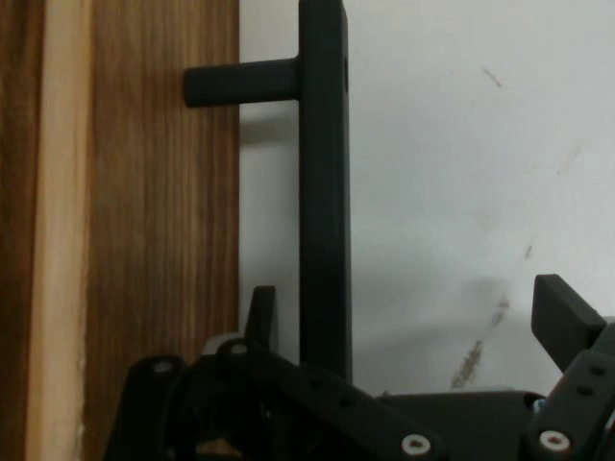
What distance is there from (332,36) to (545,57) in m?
0.10

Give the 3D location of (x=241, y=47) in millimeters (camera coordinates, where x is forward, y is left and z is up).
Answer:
(263, 30, 82)

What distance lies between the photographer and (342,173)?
0.18m

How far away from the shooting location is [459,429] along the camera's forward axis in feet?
0.35

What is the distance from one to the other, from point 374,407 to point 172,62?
135 mm

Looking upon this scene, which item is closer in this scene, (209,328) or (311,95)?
(311,95)

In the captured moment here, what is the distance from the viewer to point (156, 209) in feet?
0.57

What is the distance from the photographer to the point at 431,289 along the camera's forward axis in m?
0.23

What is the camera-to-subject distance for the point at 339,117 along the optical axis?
0.597ft

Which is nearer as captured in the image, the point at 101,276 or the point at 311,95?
the point at 101,276

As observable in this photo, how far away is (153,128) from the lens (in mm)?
175

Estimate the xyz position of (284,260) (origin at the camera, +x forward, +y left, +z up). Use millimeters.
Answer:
(245, 10, -13)

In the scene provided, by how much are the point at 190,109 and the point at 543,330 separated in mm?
136

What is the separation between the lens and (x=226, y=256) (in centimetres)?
23.0

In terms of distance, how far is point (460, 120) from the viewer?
0.23 metres

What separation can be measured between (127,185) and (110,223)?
0.01m

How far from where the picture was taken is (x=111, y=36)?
15.6 centimetres

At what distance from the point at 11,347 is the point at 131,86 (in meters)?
0.08

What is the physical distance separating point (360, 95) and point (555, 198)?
0.289 ft

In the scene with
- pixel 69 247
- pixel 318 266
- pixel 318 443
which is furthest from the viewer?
pixel 318 266

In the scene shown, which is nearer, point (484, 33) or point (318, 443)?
point (318, 443)

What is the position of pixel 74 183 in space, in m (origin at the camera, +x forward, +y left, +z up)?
(0.140, 0.056, 0.011)

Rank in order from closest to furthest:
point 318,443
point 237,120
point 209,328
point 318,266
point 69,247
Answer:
1. point 318,443
2. point 69,247
3. point 318,266
4. point 209,328
5. point 237,120
